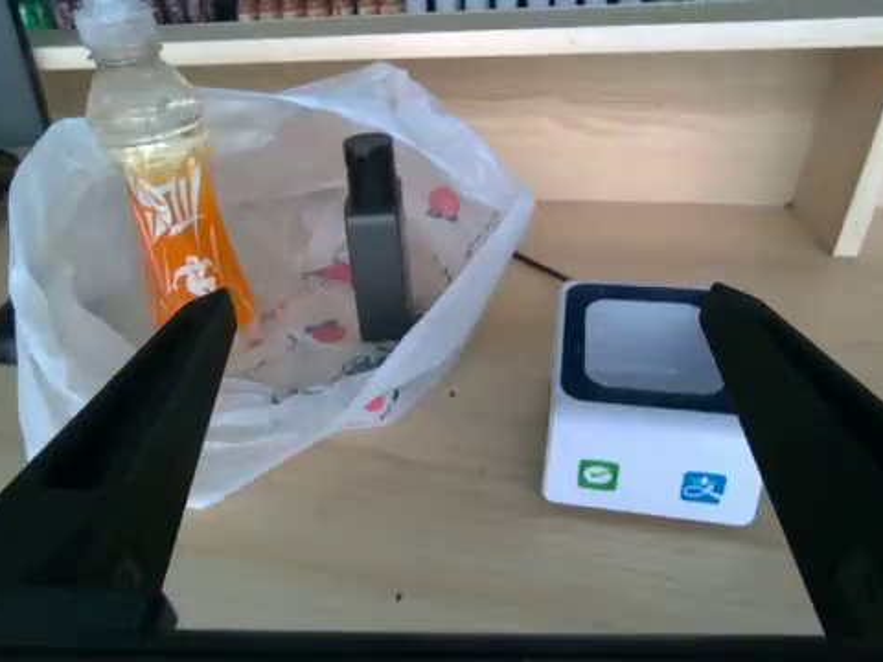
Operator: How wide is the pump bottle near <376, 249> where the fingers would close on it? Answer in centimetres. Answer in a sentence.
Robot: In reality, the pump bottle near <376, 249> is 3.8 centimetres wide.
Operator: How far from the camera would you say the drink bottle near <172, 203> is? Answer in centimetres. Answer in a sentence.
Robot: Measured from the camera, the drink bottle near <172, 203> is 36.2 centimetres away.
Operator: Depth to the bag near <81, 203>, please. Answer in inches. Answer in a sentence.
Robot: The distance between the lens and the bag near <81, 203> is 15.4 inches.
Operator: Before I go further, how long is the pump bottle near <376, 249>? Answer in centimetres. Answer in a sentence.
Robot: The longest measurement of the pump bottle near <376, 249> is around 14.3 centimetres.
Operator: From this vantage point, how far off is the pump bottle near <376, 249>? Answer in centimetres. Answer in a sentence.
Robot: Along the camera's viewing axis, the pump bottle near <376, 249> is 39.6 centimetres out.
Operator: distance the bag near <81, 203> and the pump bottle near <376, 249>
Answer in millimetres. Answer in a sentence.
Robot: The vector from the bag near <81, 203> to the pump bottle near <376, 249> has a length of 195 millimetres.
